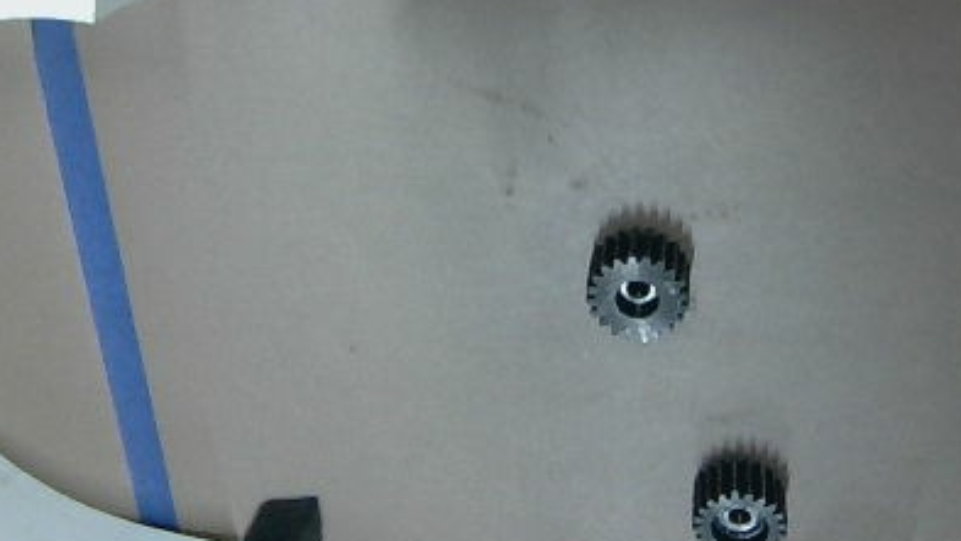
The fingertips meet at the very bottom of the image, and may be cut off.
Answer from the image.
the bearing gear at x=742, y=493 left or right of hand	Right.
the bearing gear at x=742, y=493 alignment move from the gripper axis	0.026m to the right, 0.040m down.
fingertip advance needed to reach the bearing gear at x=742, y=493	0.094m.
